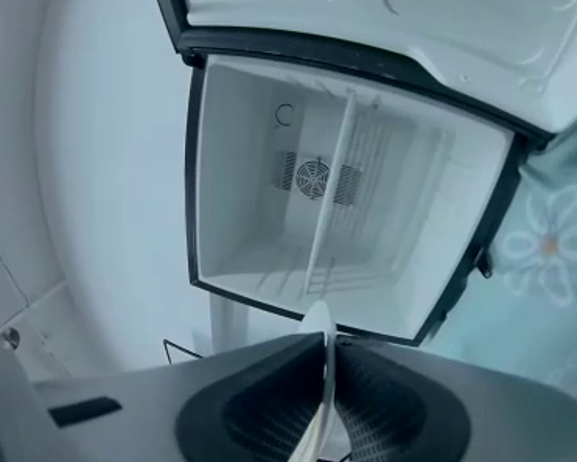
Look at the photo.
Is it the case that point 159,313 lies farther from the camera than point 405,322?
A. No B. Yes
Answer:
B
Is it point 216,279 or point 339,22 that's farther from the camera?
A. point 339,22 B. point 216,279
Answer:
B
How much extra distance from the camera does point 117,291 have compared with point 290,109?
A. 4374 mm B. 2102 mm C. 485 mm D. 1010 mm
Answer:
D
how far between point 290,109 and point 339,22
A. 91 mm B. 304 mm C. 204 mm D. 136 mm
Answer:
B
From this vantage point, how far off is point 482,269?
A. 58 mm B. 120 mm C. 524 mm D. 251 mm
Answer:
D
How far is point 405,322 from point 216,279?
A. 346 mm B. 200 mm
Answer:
A
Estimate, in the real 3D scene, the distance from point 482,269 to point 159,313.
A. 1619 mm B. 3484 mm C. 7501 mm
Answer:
A
